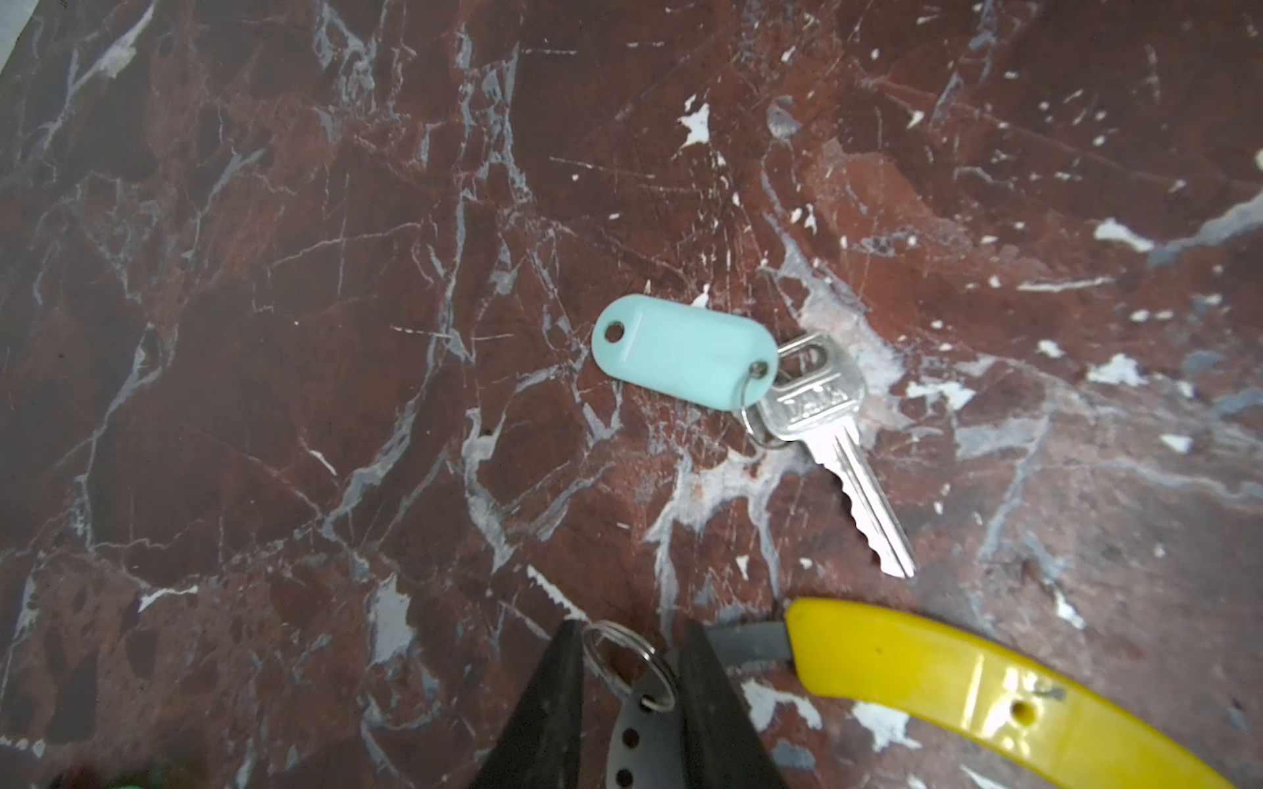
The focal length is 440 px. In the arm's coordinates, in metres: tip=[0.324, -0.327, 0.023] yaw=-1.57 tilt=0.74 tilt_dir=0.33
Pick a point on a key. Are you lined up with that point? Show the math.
Key: pixel (809, 406)
Going straight down, the gripper lands at: (642, 631)
Gap right in the picture: about 0.042 m
Gap up in the picture: about 0.049 m
Picture right, in the arm's axes = (cos(yaw), sin(yaw)) = (cos(-1.57), sin(-1.57)) = (0.001, -1.000)
Picture up, in the arm's axes = (-sin(yaw), cos(yaw)) = (1.000, 0.001)
Move = gap right * picture right + gap up * picture up = 0.042 * (0.001, -1.000) + 0.049 * (1.000, 0.001) = (0.049, -0.042) m
New position = tip + move = (0.324, -0.327) + (0.049, -0.042) = (0.373, -0.369) m
Distance to move = sqrt(0.049^2 + (-0.042)^2) = 0.065 m
Lined up (within 0.02 m)? 0.065 >= 0.02, so no
